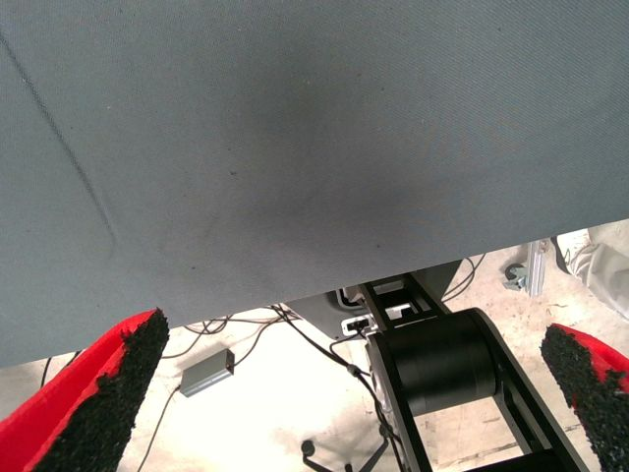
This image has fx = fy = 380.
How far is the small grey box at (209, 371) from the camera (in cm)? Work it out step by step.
True size ≈ 22.9 cm
Edge pixels: (180, 387), (234, 359)
Size in the image = √((234 - 180)² + (387 - 359)²) = 61 px
Distance from the camera = focal length · true size / size in the image = 380 · 22.9 / 61 = 142.7 cm
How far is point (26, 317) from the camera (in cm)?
21.6
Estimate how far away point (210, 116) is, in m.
0.177
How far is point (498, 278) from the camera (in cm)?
140.4
